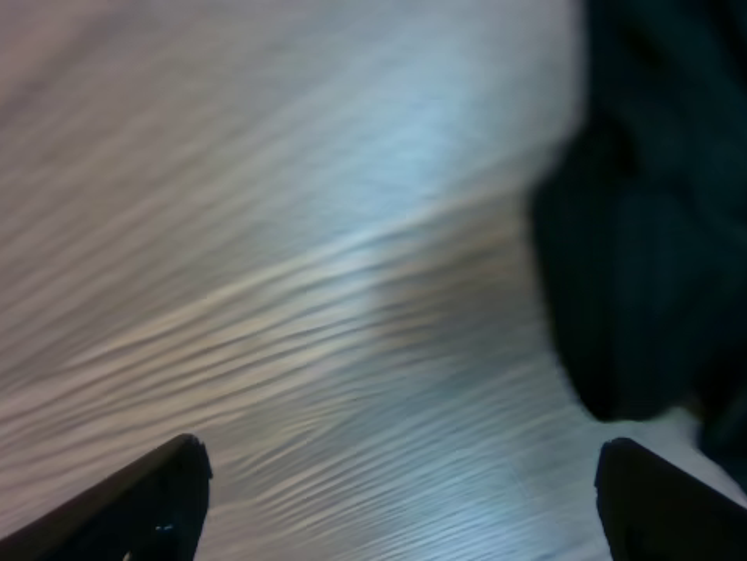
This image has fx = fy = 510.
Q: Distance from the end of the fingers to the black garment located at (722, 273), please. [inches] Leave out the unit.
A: 6.2
